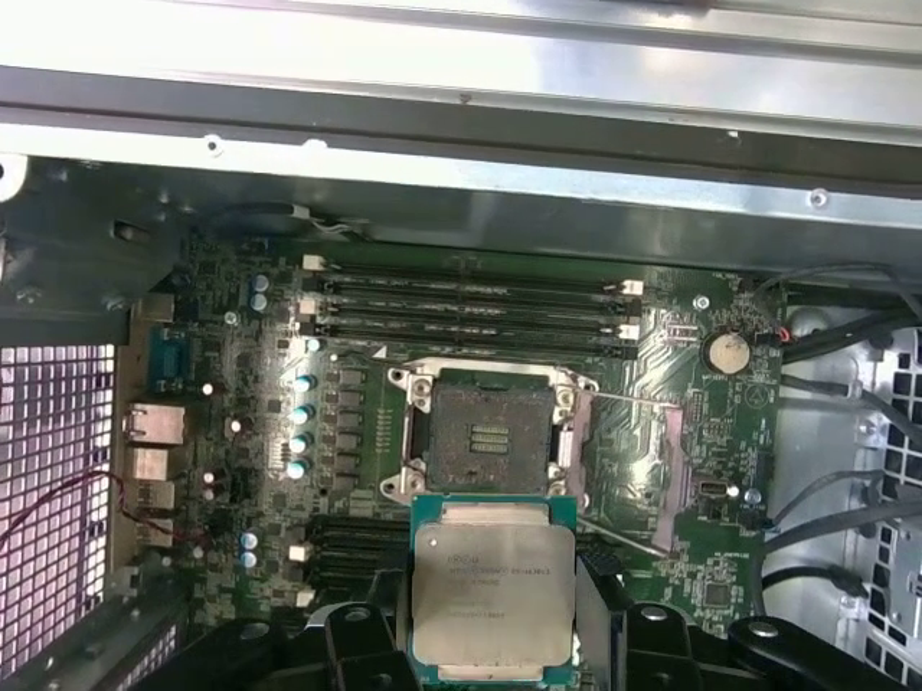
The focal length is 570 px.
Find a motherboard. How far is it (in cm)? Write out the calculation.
Pixel: (350, 377)
Edges: (185, 430), (771, 450)
Apparent span = √((771 − 185)² + (450 − 430)²) = 586 px
True span ≈ 28.6 cm
Distance from the camera = focal length × true span ÷ apparent span = 570 × 28.6 ÷ 586 = 27.8 cm
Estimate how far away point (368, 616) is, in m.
0.110
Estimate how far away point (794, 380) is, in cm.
29.5
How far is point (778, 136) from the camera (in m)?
0.129
